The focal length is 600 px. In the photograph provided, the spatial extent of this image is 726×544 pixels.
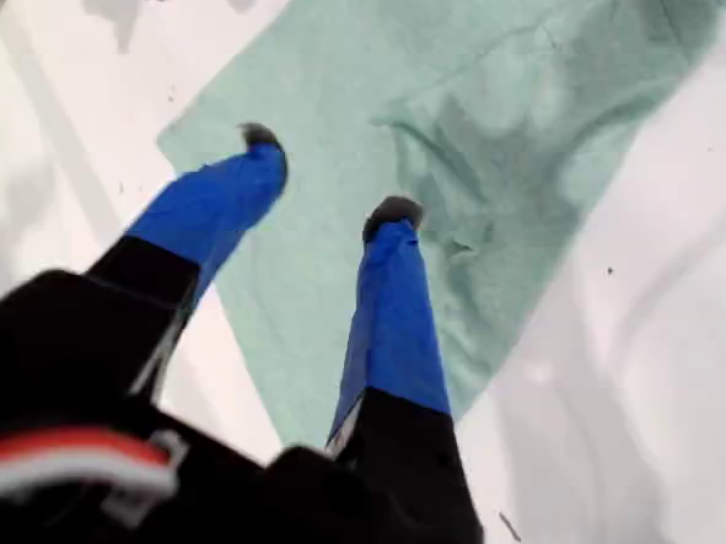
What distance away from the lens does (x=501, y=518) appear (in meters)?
0.36

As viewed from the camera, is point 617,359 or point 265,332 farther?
point 265,332

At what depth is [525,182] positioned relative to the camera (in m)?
0.32

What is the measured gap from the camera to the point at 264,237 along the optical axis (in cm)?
44.9

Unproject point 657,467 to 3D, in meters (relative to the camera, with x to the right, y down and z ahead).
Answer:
(0.154, 0.102, 0.316)

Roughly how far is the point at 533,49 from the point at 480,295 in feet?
0.45

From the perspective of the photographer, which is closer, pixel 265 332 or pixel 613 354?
pixel 613 354

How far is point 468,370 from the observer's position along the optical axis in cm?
36.5

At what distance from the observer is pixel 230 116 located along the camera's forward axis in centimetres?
45.2

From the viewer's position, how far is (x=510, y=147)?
32.5 centimetres

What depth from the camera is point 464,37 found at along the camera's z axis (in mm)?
339

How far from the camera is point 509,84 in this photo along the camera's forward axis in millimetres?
323

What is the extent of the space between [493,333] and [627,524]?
123mm

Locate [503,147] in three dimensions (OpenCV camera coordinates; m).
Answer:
(0.076, -0.068, 0.327)

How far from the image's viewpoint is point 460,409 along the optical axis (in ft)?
1.21

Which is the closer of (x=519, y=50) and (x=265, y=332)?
(x=519, y=50)

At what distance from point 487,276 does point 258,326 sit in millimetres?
194

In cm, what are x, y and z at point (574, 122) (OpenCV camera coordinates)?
(10.6, -7.5, 30.3)

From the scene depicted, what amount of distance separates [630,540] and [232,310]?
0.31 metres

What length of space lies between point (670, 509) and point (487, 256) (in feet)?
0.53

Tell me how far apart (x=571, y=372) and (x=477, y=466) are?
3.24 inches
